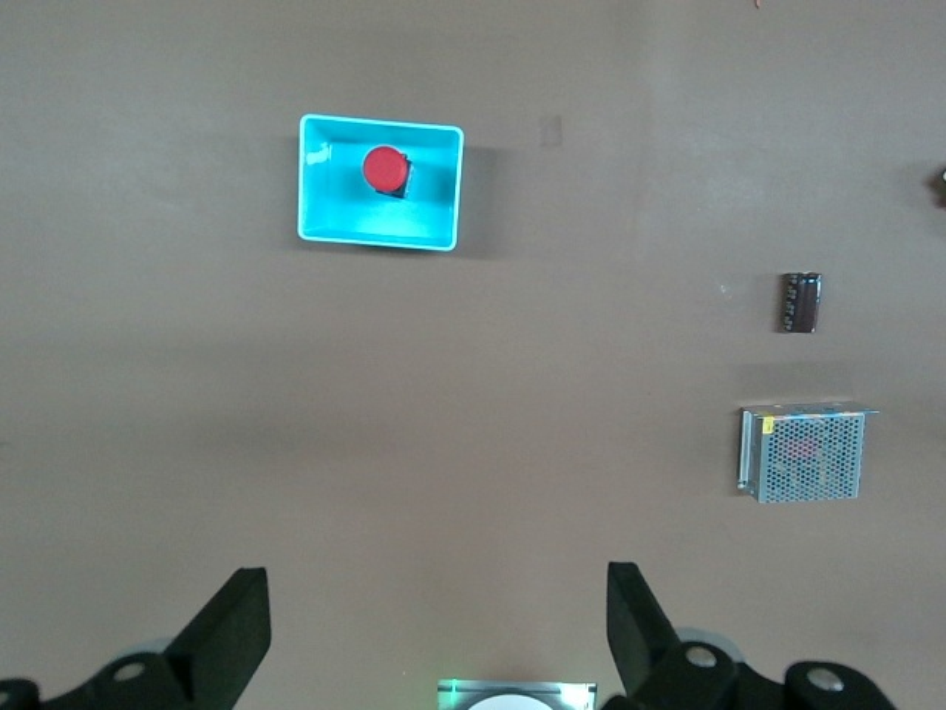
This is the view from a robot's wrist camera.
Along the camera's viewing axis, the red button is 0.498 metres out.
The real-world width of the red button is close to 0.038 metres.
